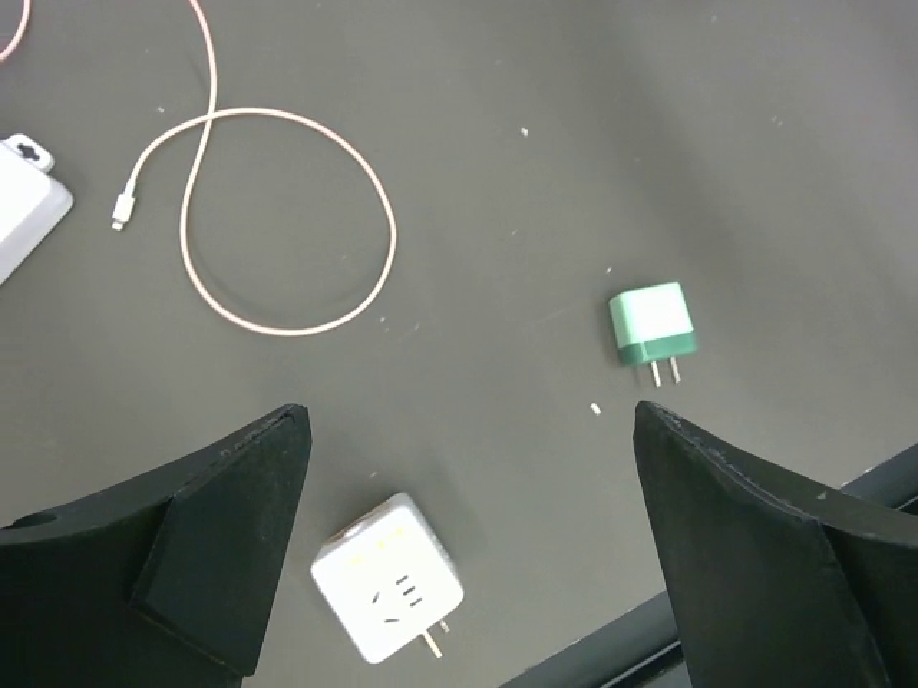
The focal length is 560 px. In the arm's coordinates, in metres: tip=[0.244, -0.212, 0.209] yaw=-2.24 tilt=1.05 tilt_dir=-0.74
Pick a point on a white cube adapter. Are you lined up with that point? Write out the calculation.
White cube adapter: at (387, 595)
Spot straight below the gripper: (433, 433)
Offset right in the image ≈ -0.024 m
Offset up in the image ≈ -0.080 m
Image right, in the arm's axes = (cos(yaw), sin(yaw)) = (cos(-2.24), sin(-2.24)) = (-0.620, -0.784)
Image up, in the arm's axes = (-sin(yaw), cos(yaw)) = (0.784, -0.620)
Move = offset right · image right + offset up · image up = -0.024 · (-0.620, -0.784) + (-0.080) · (0.784, -0.620) = (-0.048, 0.068) m
Goal = tip + move = (0.244, -0.212) + (-0.048, 0.068) = (0.196, -0.144) m
Length of the move = √((-0.048)² + 0.068²) = 0.083 m
Lined up (within 0.02 m)? 0.083 ≥ 0.02, so no
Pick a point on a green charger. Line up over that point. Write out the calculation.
Green charger: at (653, 323)
Spot straight below the gripper: (433, 433)
Offset right in the image ≈ 0.129 m
Offset up in the image ≈ 0.064 m
Image right, in the arm's axes = (cos(yaw), sin(yaw)) = (cos(-2.24), sin(-2.24)) = (-0.620, -0.784)
Image up, in the arm's axes = (-sin(yaw), cos(yaw)) = (0.784, -0.620)
Move = offset right · image right + offset up · image up = 0.129 · (-0.620, -0.784) + 0.064 · (0.784, -0.620) = (-0.030, -0.141) m
Goal = tip + move = (0.244, -0.212) + (-0.030, -0.141) = (0.214, -0.353) m
Length of the move = √((-0.030)² + (-0.141)²) = 0.144 m
Already lined up (within 0.02 m)? 0.144 ≥ 0.02, so no
